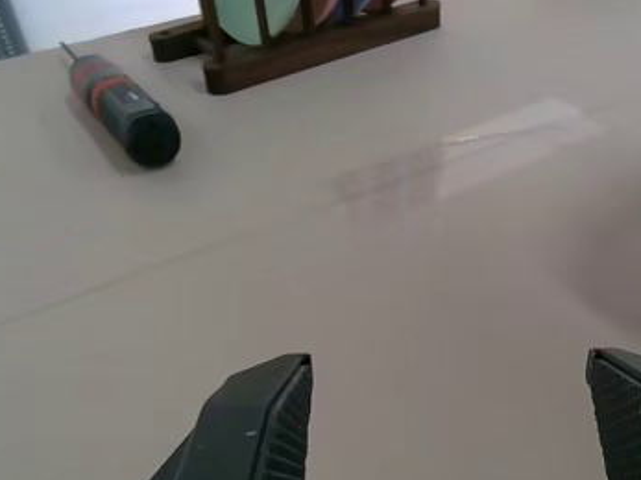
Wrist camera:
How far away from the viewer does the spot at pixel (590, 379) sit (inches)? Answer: Around 4.0 inches.
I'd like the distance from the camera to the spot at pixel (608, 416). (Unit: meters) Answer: Around 0.093 meters.
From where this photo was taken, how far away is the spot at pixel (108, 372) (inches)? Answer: Around 12.1 inches.
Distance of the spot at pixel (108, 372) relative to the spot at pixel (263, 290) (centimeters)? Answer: Around 7.6 centimeters.
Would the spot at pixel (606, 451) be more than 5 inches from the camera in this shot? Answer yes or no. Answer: No.
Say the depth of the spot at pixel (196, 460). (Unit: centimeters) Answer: Around 7.1 centimeters.
